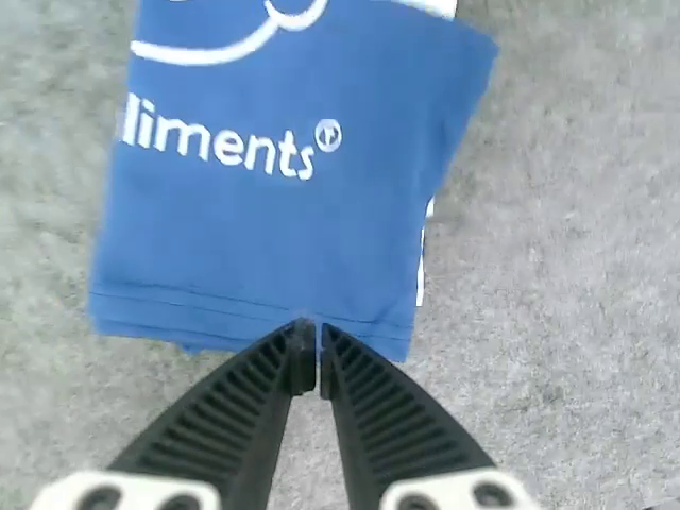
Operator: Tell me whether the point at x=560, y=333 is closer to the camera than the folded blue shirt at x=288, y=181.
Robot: no
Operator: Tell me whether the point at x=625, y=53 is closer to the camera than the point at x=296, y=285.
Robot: no
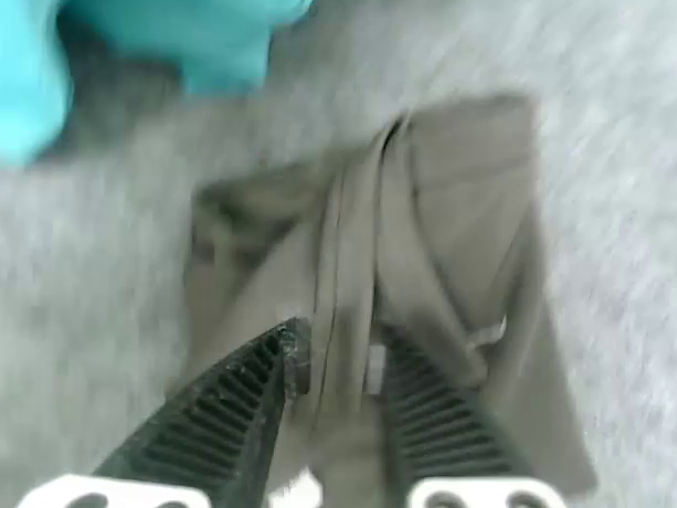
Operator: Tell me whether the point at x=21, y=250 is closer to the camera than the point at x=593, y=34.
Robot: yes
